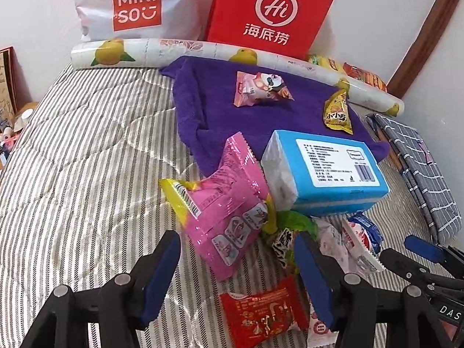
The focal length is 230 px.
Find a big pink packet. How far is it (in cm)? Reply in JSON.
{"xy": [225, 205], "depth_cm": 17.9}
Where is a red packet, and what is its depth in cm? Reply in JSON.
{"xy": [262, 318], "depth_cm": 15.7}
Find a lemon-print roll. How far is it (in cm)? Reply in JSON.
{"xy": [204, 49], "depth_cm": 34.7}
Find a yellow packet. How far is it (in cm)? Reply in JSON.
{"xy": [337, 111], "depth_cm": 37.7}
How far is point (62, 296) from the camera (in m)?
0.056
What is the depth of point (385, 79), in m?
0.645
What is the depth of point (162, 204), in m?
0.219
